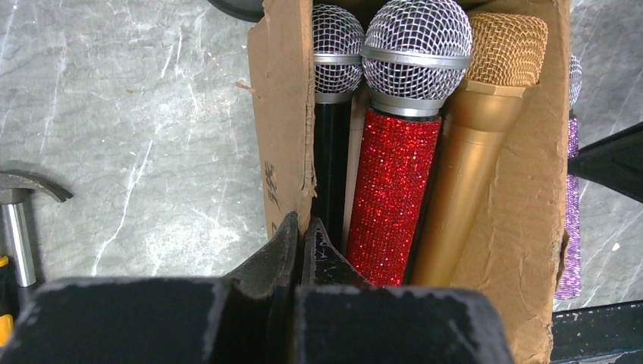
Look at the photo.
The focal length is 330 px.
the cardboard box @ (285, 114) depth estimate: 14 cm
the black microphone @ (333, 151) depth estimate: 18 cm
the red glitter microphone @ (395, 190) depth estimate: 17 cm
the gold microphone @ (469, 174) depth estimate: 19 cm
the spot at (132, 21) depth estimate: 23 cm
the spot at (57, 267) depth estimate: 26 cm
